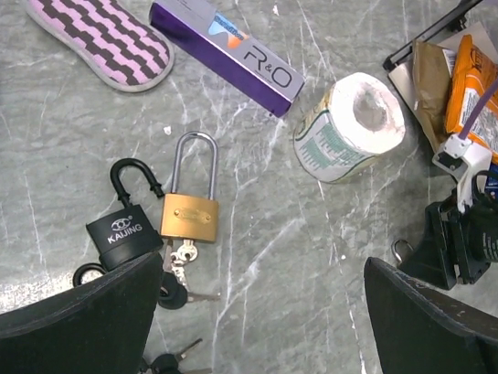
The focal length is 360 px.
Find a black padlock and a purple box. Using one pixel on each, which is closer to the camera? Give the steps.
Black padlock: pixel (123, 236), depth: about 33.0 cm
Purple box: pixel (227, 55), depth: about 40.7 cm
Comparison: 33.0 < 40.7
Closer: black padlock
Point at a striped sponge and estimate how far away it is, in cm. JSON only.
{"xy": [105, 41], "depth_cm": 37.3}
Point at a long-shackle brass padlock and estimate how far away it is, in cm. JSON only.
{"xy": [191, 217], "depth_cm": 37.0}
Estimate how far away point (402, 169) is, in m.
0.527
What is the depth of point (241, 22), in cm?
47.4
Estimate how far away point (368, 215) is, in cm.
48.2
